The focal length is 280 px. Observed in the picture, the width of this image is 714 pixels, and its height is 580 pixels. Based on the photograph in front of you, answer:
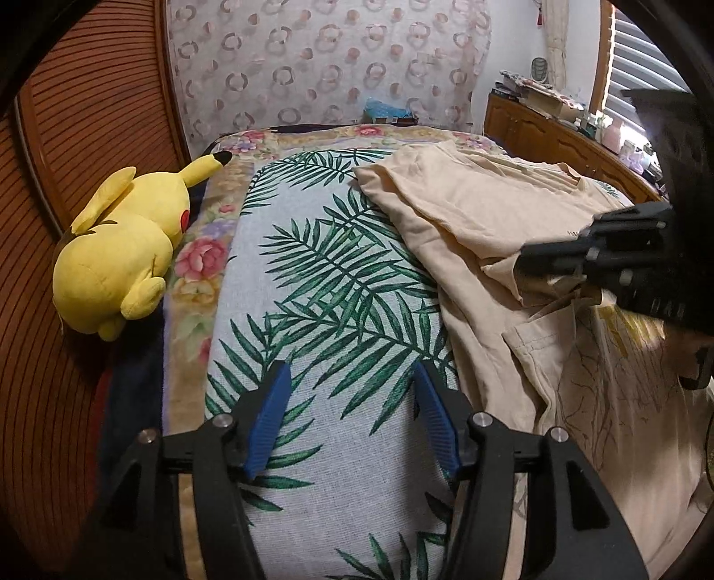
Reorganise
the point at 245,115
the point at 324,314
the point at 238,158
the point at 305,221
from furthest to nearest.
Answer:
the point at 245,115
the point at 238,158
the point at 305,221
the point at 324,314

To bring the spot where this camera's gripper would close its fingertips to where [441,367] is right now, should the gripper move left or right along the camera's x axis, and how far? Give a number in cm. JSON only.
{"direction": "right", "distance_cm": 4.2}

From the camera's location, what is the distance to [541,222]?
0.205 meters

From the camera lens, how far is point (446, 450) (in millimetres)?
72

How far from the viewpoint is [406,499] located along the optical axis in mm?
88

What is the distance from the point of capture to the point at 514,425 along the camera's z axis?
9.7cm

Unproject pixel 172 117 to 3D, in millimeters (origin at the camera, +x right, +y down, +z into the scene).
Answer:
(-694, -685, 707)

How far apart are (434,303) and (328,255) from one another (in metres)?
0.073

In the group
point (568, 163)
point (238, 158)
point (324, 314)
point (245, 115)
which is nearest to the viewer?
point (324, 314)

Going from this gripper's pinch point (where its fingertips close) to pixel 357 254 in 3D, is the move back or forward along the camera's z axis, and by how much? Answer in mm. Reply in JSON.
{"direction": "forward", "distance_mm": 45}

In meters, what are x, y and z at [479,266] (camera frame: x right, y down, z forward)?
(0.077, -0.019, 0.157)

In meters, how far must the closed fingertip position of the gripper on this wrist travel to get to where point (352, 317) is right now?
0.028

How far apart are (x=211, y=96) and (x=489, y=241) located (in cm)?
203.6

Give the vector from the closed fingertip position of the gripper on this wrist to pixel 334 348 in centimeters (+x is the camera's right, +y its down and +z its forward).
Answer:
(-1.0, -1.0, 0.3)

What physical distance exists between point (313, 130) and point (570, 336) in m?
1.315

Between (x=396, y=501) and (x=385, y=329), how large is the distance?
0.085 meters

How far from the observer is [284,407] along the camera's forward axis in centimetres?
10.4

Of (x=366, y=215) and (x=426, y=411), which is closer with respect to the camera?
(x=426, y=411)

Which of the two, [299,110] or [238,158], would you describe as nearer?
[238,158]

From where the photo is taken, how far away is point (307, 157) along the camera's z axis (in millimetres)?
269

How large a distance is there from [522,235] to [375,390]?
0.550 ft

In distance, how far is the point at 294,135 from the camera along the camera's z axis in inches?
42.06

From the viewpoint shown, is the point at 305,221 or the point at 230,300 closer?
the point at 230,300

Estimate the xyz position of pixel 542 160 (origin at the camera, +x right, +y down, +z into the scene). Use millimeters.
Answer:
(1215, -884, 1309)

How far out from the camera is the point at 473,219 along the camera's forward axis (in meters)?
0.185

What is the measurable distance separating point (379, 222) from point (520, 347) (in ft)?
0.426

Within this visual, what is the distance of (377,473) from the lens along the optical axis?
0.315 feet
